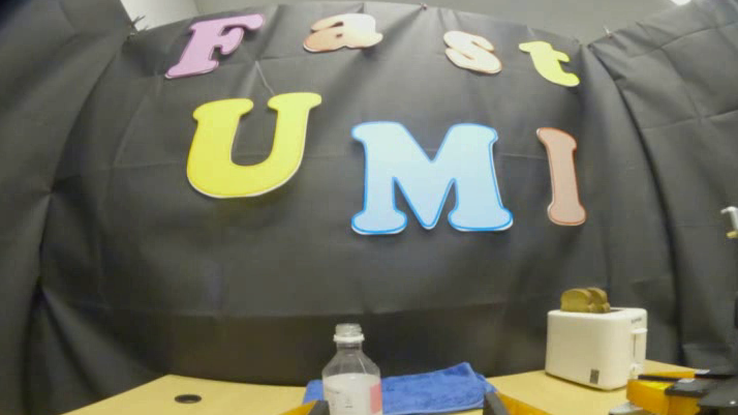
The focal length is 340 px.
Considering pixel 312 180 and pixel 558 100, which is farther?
pixel 558 100

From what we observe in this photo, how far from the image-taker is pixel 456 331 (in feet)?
2.17

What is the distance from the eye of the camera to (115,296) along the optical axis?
642 millimetres

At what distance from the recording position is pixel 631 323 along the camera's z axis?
1.370 feet

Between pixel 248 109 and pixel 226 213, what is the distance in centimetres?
33.3

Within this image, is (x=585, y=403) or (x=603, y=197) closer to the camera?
(x=585, y=403)

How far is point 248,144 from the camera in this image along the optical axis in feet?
2.60

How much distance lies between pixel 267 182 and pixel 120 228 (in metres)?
0.43

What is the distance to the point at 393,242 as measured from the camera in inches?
28.26

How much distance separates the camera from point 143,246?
2.246 feet

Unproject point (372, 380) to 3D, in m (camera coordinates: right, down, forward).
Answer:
(0.001, 0.203, 0.301)

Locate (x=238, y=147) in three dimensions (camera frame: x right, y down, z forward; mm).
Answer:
(-332, -182, 787)

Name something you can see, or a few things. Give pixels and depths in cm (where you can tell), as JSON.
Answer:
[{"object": "white toaster", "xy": [596, 347], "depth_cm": 44.8}, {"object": "folded blue towel", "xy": [416, 388], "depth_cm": 55.1}, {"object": "clear water bottle", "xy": [354, 407]}]

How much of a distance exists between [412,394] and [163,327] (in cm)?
60.0

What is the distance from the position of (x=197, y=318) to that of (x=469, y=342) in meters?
0.63

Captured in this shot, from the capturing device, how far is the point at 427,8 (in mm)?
1029

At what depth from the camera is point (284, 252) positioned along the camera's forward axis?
70.1cm

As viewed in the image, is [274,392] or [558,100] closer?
[274,392]
